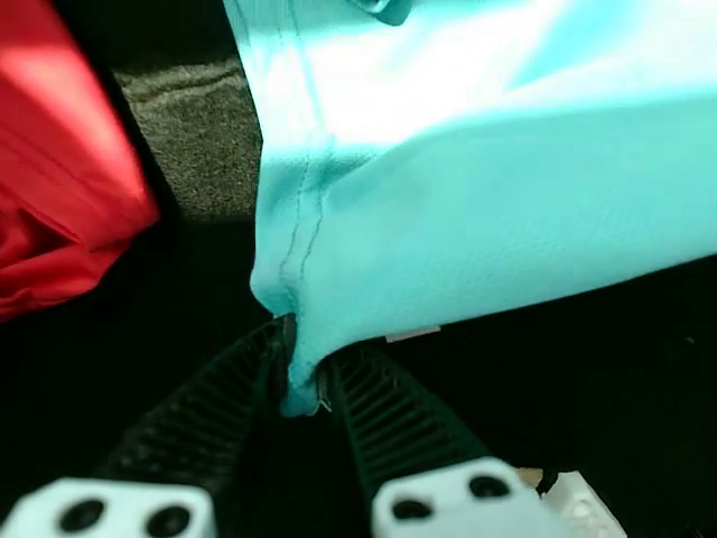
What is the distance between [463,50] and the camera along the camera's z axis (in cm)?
17.2

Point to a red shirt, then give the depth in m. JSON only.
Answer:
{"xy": [56, 191], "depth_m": 0.181}

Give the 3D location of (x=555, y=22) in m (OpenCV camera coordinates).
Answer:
(0.068, -0.078, 0.167)

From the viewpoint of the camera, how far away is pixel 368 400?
10.3cm

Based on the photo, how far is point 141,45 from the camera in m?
0.186

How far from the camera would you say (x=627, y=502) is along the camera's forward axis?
9.35 inches

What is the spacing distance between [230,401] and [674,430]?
21.5 cm

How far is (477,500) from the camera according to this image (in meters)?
0.076

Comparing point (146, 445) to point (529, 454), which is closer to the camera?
point (146, 445)

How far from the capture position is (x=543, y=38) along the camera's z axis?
16.7 cm

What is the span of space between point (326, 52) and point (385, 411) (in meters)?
0.127

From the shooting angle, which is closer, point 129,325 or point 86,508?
point 86,508

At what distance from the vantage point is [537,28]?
167 millimetres

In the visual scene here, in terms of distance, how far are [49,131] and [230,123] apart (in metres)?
0.061

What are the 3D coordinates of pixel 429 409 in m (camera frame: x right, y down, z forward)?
(0.016, 0.029, 0.098)

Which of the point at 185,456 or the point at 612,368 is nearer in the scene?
the point at 185,456

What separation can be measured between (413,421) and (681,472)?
0.206 meters

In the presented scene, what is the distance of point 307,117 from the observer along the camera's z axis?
0.574 ft
